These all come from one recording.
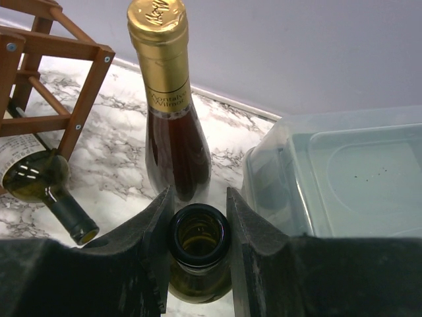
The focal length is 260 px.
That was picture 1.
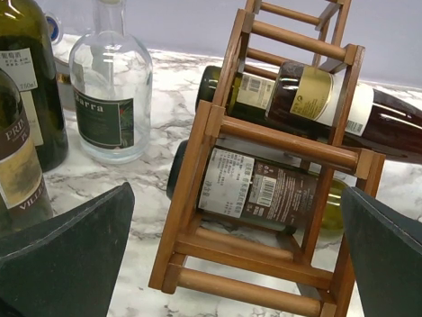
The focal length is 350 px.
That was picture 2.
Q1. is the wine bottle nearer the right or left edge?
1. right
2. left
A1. 2. left

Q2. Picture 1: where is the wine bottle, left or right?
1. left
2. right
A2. 1. left

